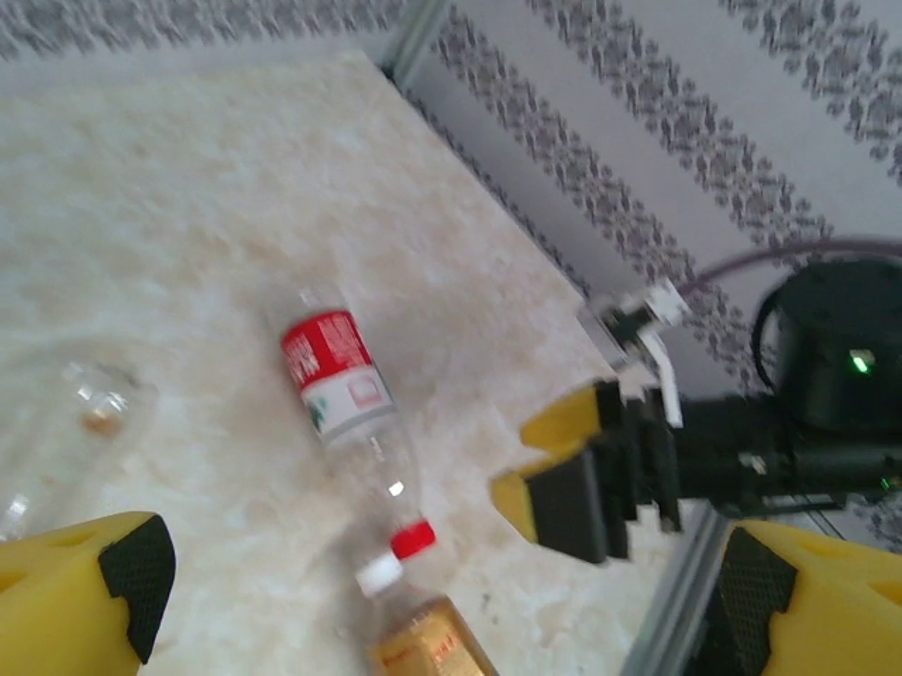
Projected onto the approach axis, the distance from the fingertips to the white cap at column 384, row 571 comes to 0.192 m.
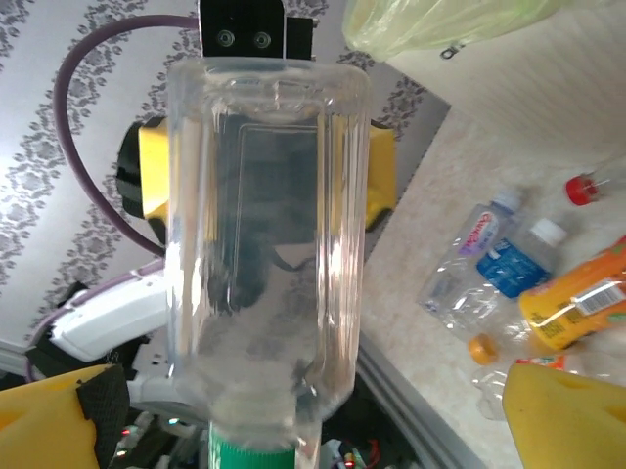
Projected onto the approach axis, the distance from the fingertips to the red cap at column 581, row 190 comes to 0.300 m.
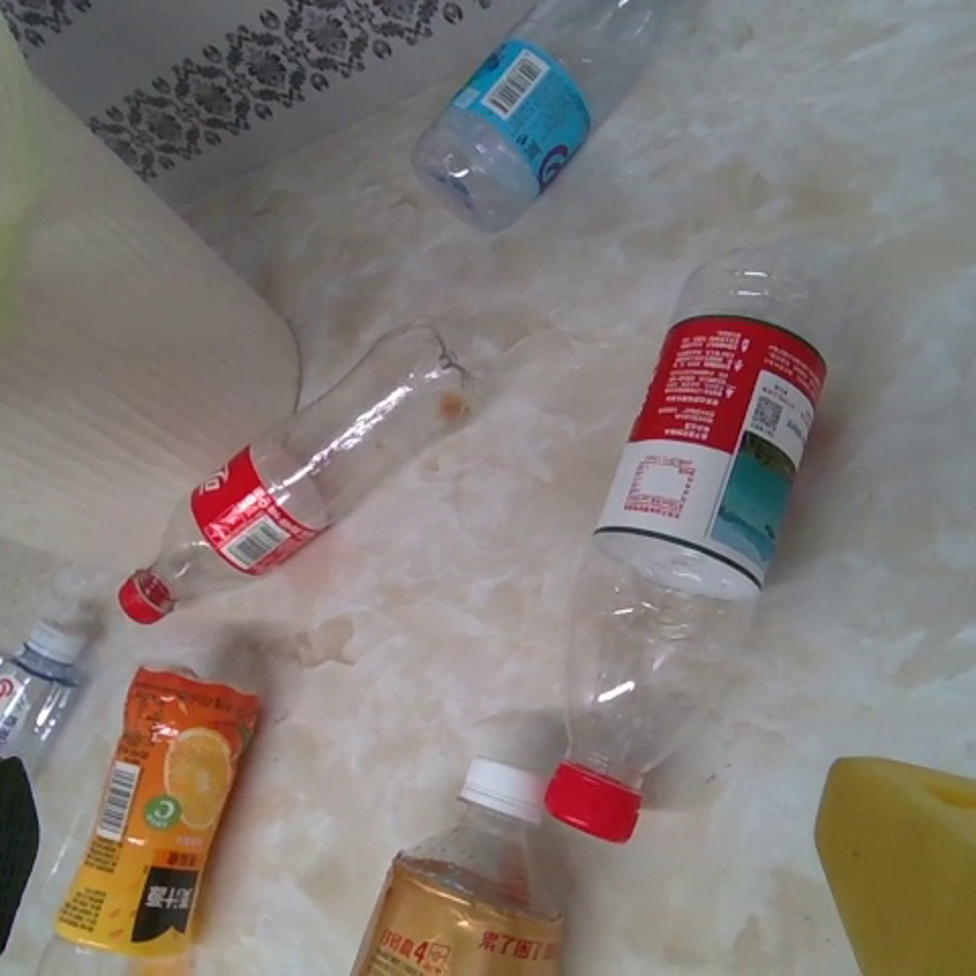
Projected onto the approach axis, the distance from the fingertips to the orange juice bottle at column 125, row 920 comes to 0.165 m.
